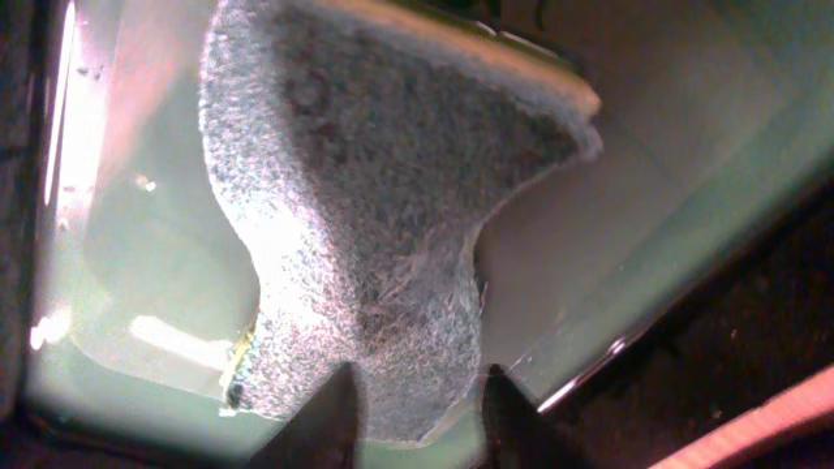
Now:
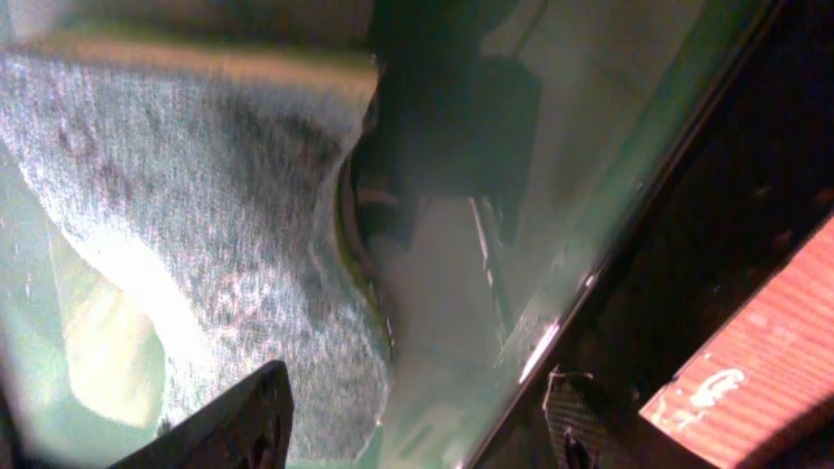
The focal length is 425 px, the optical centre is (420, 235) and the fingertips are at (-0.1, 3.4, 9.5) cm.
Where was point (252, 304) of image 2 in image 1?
[400, 284]
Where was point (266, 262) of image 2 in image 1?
[429, 246]
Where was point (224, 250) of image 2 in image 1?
[408, 229]
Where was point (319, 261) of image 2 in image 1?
[464, 251]
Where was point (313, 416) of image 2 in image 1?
[397, 397]
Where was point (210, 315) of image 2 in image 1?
[359, 290]
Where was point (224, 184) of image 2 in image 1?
[445, 165]
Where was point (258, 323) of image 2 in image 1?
[394, 305]
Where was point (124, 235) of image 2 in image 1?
[301, 195]
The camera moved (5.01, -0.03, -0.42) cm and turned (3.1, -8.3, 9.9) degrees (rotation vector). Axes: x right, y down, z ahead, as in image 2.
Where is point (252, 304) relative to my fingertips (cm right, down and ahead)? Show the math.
Match in image 1: (400, 284)
Lens distortion: small
Without the rotation = (400, 284) rotated by (-3.1, 8.3, -9.9) degrees = (472, 305)
Disparity in x = 472 - 252 = 220 px
Pixels from centre = 472 - 420 = 52 px
Depth = (focal length × move right - pixels from centre × move ahead) / disparity = (425 × 5.01 - 52 × (-0.42)) / 220 = (2129.25 - (-21.84)) / 220 = 2151.09 / 220 = 9.8 cm
Right of the camera = (x - centre x) × depth / focal length = (252 - 420) × 9.8 / 425 = -3.9 cm
Down from the camera = (y - centre y) × depth / focal length = (304 - 235) × 9.8 / 425 = 1.6 cm
From the fingertips = (right, down, depth) - fingertips = (-3.9, 1.6, 9.8) - (-0.1, 3.4, 9.5) = (-3.8, -1.8, 0.3) cm
Would closing now pinch that exact spot? maybe
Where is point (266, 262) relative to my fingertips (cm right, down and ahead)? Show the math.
Match in image 1: (429, 246)
Lens distortion: small
Without the rotation = (429, 246) rotated by (-3.1, 8.3, -9.9) degrees = (495, 262)
Disparity in x = 495 - 266 = 229 px
Pixels from centre = 495 - 420 = 75 px
Depth = (focal length × move right - pixels from centre × move ahead) / disparity = (425 × 5.01 - 75 × (-0.42)) / 229 = (2129.25 - (-31.5)) / 229 = 2160.75 / 229 = 9.4 cm
Right of the camera = (x - centre x) × depth / focal length = (266 - 420) × 9.4 / 425 = -3.4 cm
Down from the camera = (y - centre y) × depth / focal length = (262 - 235) × 9.4 / 425 = 0.6 cm
From the fingertips = (right, down, depth) - fingertips = (-3.4, 0.6, 9.4) - (-0.1, 3.4, 9.5) = (-3.3, -2.8, -0.1) cm
Would closing now pinch that exact spot? no
